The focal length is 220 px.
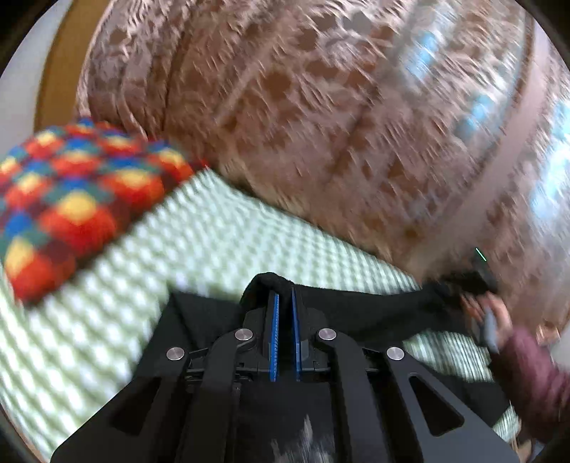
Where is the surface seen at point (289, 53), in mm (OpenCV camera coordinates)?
(8, -328, 289)

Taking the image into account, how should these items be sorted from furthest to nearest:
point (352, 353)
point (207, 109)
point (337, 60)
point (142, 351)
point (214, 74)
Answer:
point (207, 109) > point (214, 74) > point (337, 60) > point (142, 351) > point (352, 353)

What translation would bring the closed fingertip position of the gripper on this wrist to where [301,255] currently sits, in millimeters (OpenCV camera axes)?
(30, -2, 273)

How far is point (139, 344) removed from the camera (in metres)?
0.161

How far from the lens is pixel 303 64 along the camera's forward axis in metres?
0.301

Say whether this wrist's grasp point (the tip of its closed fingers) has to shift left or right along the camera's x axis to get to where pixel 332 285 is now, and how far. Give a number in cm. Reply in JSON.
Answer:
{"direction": "right", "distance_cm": 8.3}

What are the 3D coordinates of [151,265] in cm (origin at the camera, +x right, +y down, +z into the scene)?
(-17.0, 3.5, 24.2)

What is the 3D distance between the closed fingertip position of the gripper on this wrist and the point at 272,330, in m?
0.050

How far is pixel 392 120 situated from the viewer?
331 millimetres

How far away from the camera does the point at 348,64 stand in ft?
0.960

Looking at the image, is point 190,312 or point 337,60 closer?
point 190,312

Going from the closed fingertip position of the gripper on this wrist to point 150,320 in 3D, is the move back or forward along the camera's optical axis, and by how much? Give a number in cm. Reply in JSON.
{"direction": "forward", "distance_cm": 5.8}

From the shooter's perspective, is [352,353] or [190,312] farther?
[190,312]

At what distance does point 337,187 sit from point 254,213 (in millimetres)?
180

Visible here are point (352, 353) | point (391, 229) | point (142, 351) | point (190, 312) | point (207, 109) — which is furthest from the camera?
point (391, 229)

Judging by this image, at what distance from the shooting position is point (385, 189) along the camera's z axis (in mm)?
410

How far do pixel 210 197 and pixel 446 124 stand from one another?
1.634ft

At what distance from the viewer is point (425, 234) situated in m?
0.464

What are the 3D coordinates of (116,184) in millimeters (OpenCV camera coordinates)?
(-235, -74, 233)

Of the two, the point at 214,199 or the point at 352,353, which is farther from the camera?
the point at 214,199

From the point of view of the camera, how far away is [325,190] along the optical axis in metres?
0.449

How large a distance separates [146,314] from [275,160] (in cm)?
35.3

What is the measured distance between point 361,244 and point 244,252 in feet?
0.978

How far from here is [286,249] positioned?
15.77 inches

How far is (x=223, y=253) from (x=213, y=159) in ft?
0.838

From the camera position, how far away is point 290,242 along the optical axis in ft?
1.396

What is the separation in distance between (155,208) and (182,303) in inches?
7.19
